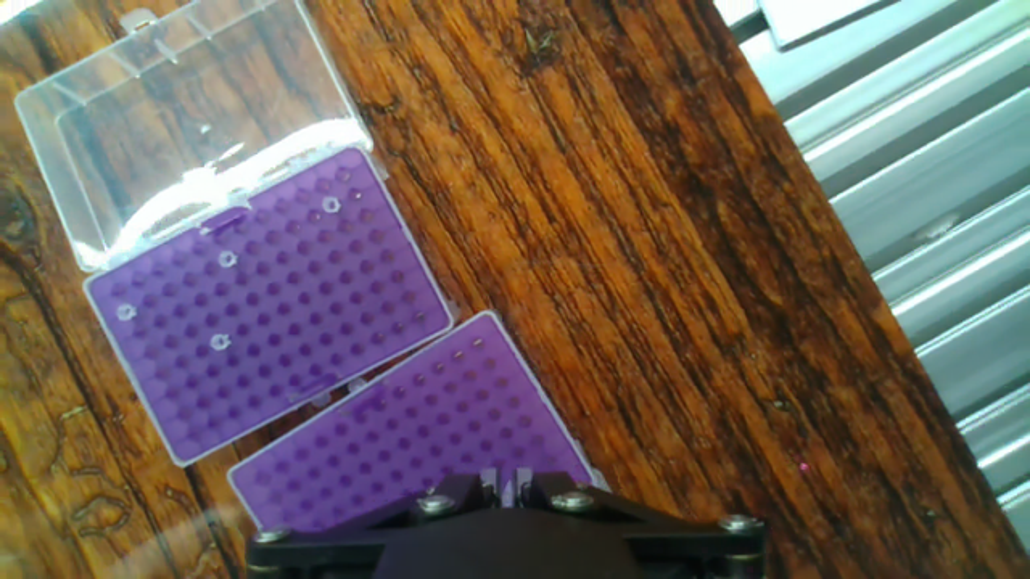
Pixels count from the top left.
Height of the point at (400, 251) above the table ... 4.5 cm
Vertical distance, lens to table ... 33.7 cm
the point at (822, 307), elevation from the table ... 0.0 cm
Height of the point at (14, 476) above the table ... 0.0 cm
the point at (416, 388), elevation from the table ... 4.6 cm
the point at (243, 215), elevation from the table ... 4.6 cm
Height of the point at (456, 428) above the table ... 4.6 cm
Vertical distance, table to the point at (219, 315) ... 4.6 cm
